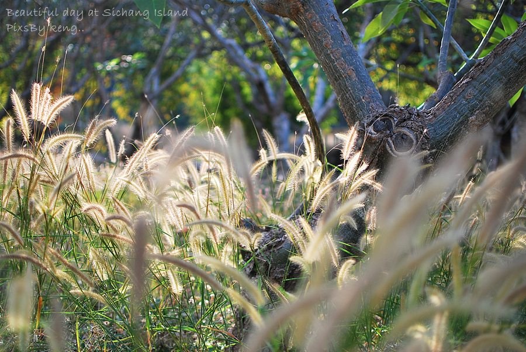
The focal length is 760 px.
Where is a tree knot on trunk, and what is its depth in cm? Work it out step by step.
Location: (395, 135)
Opposite edges: (363, 143), (426, 128)
Size in pixels = sqrt((426 - 363)^2 + (143 - 128)^2) = 65 px
True size: about 16.0 cm
Distance = focal length * true size / size in pixels = 760 * 16.0 / 65 = 187.1 cm
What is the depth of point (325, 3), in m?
2.045
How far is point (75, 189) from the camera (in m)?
1.796
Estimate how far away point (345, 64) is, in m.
2.008
